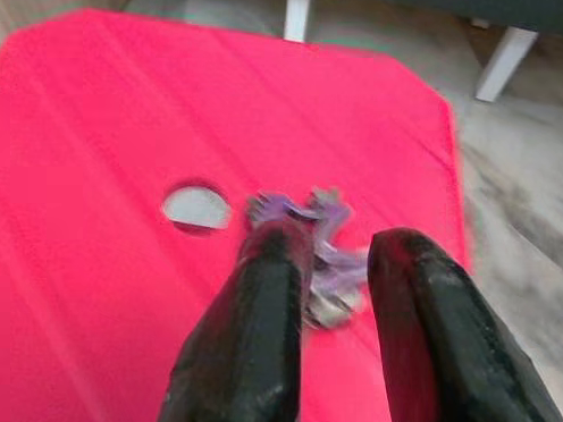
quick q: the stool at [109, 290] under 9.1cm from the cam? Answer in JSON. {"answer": false}
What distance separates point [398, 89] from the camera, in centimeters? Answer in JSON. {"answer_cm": 26.2}
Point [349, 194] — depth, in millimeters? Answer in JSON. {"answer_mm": 219}
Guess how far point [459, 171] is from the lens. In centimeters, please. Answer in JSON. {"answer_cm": 23.2}
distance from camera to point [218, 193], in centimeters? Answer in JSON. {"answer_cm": 21.2}
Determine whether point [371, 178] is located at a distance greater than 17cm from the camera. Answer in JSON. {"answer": true}
